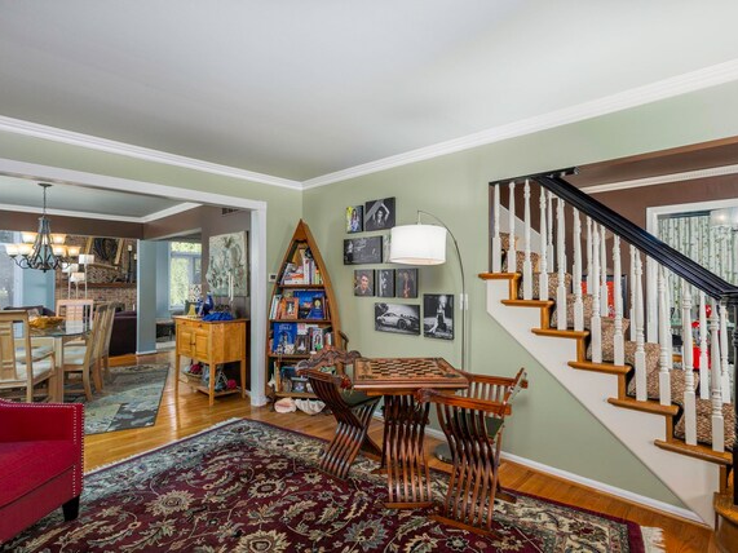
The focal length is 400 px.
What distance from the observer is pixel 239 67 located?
2156 mm

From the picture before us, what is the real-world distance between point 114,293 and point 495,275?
8204 mm

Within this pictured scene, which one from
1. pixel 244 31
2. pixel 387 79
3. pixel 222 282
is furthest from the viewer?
pixel 222 282

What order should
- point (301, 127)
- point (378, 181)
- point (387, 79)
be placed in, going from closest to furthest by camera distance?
point (387, 79), point (301, 127), point (378, 181)

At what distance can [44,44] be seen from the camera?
1950 mm

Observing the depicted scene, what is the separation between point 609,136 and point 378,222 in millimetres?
1963

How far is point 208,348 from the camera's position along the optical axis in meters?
4.25

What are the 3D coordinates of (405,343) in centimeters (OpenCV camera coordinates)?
(33, 61, 366)

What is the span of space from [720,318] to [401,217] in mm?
2326

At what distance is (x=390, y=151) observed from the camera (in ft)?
11.6

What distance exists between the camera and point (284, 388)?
420 cm

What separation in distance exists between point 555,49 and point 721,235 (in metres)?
4.19

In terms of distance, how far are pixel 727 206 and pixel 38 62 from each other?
5272 millimetres

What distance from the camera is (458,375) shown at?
2402 millimetres

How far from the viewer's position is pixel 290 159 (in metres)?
3.74

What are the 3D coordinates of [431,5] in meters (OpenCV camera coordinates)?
(0.26, -1.13, 1.67)

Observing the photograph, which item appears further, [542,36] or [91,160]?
[91,160]

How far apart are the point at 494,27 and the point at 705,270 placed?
164 cm

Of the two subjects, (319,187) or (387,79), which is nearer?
(387,79)

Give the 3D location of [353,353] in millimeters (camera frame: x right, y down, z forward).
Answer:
(-114, 566, 2946)

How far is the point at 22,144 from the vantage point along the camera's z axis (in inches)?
115

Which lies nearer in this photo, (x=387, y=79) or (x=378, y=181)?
(x=387, y=79)

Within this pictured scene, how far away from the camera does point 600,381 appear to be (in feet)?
8.25
